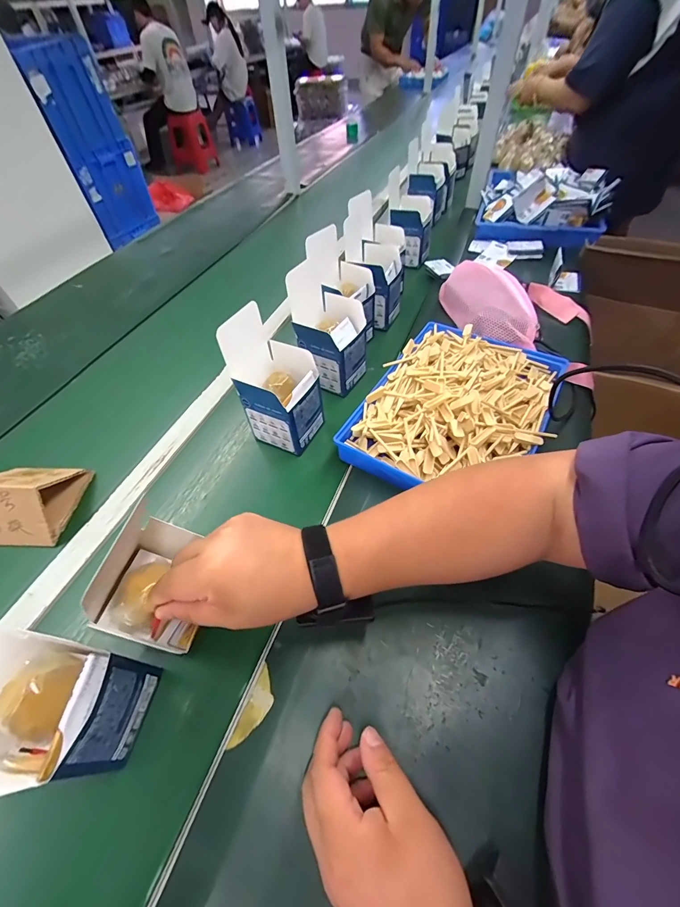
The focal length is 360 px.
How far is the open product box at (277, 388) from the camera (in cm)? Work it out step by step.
Edges: (246, 305), (304, 450)
Physical size ≈ 21.4 cm
Size in pixels = sqrt((304 - 246)^2 + (450 - 305)^2) = 156 px
Distance = focal length * physical size / size in pixels = 360 * 21.4 / 156 = 49.4 cm
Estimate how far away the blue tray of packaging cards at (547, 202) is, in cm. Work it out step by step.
Edges: (481, 198), (610, 211)
Physical size ≈ 33.8 cm
Size in pixels = sqrt((610 - 481)^2 + (211 - 198)^2) = 130 px
Distance = focal length * physical size / size in pixels = 360 * 33.8 / 130 = 93.6 cm
